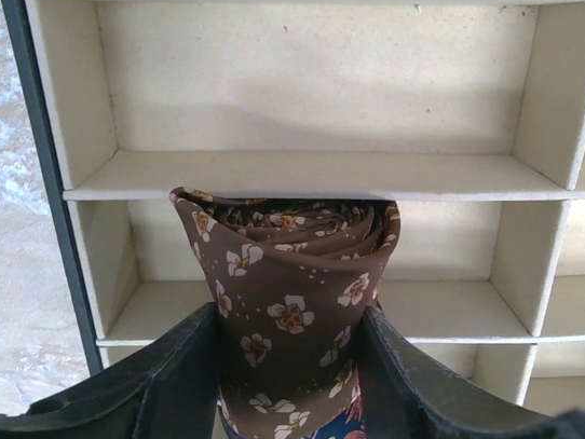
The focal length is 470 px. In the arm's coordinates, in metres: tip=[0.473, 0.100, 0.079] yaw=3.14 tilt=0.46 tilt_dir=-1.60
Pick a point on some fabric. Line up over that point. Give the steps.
Fabric: at (293, 254)
Spot straight below the gripper: (290, 310)
Gap right in the picture ≈ 0.001 m
Gap up in the picture ≈ 0.032 m
Picture right, in the arm's axes = (cos(yaw), sin(yaw)) = (cos(3.14), sin(3.14)) = (-1.000, 0.002)
Picture up, in the arm's axes = (-sin(yaw), cos(yaw)) = (-0.002, -1.000)
Move = gap right × picture right + gap up × picture up = 0.001 × (-1.000, 0.002) + 0.032 × (-0.002, -1.000) = (-0.001, -0.032) m
Goal = tip + move = (0.473, 0.100) + (-0.001, -0.032) = (0.472, 0.068) m
Distance to move = √((-0.001)² + (-0.032)²) = 0.032 m
Lined up before moving (within 0.02 m)? 0.032 ≥ 0.02, so no
